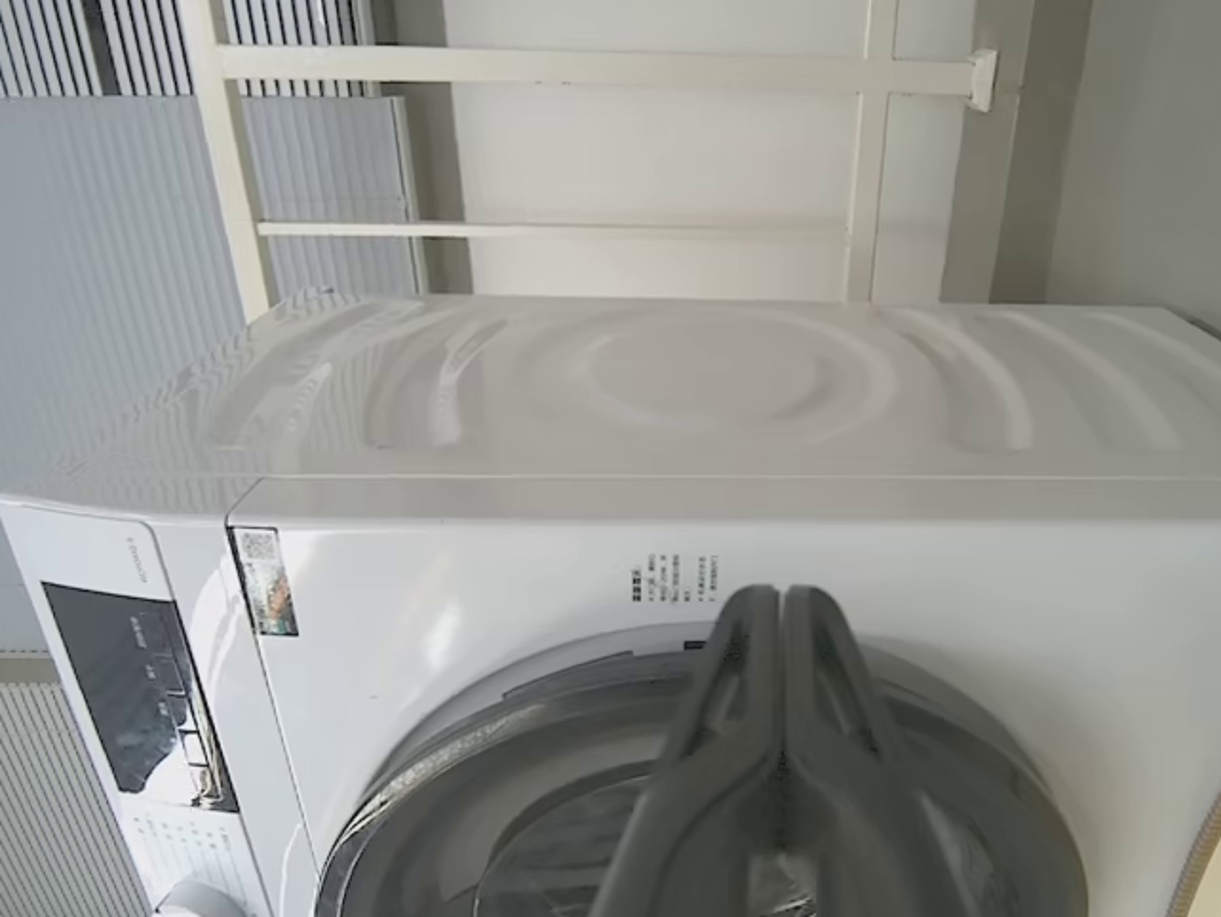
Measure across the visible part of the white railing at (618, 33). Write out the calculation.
Physical size ≈ 80.3 cm
Edges: (188, 47), (894, 25)
Size in the image = sqrt((894 - 188)^2 + (47 - 25)^2) = 706 px
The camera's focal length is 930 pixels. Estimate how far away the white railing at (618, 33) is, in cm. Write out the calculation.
Depth = focal length * physical size / size in the image = 930 * 80.3 / 706 = 105.8 cm
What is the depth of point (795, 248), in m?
1.226
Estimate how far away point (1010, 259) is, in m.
1.124
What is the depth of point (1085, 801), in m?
0.557
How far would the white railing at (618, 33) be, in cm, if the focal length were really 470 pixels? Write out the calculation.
Depth = focal length * physical size / size in the image = 470 * 80.3 / 706 = 53.5 cm
